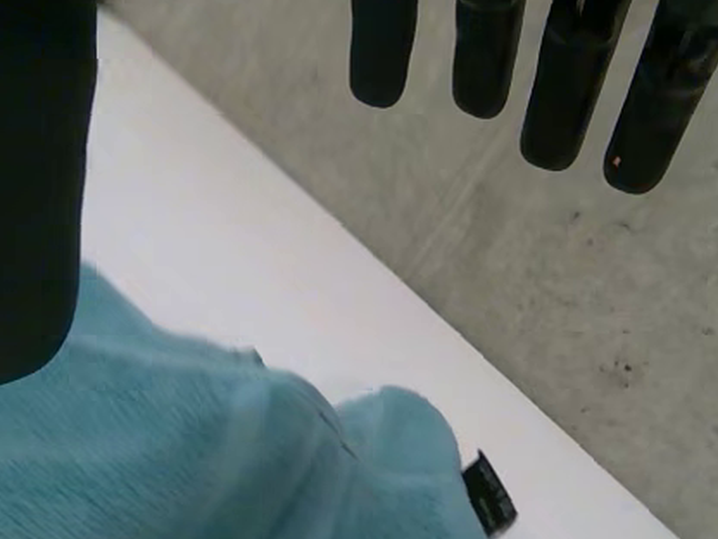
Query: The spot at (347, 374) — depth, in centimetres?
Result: 46.4
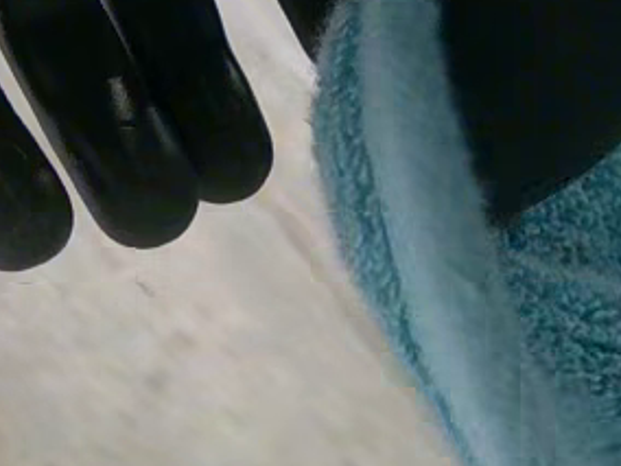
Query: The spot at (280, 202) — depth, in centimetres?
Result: 74.1
